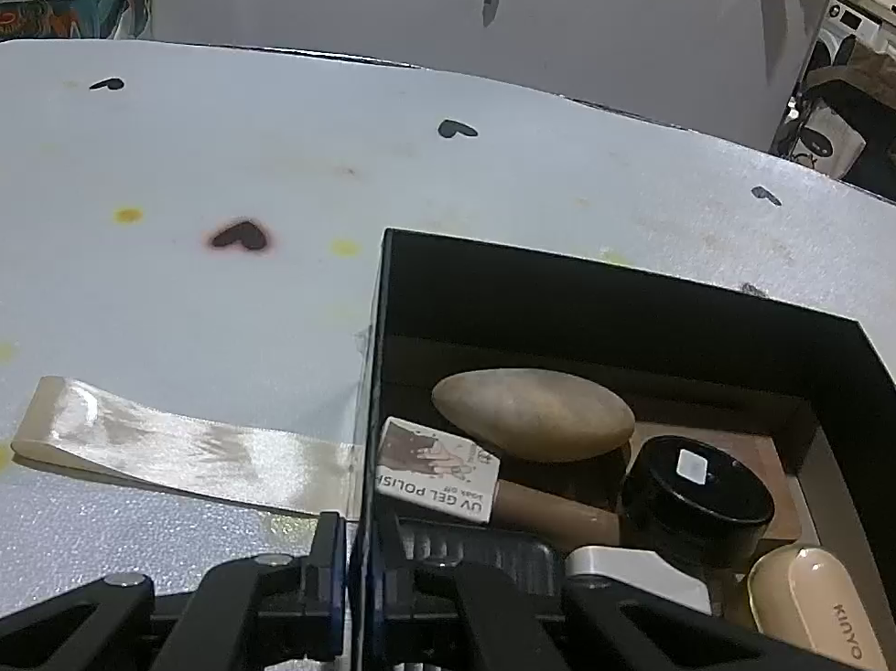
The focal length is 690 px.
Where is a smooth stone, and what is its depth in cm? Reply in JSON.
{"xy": [537, 415], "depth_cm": 20.6}
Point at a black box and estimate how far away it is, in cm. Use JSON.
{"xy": [797, 374], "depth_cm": 24.0}
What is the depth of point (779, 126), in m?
1.015
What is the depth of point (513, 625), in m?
0.083
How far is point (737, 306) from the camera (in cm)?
22.2
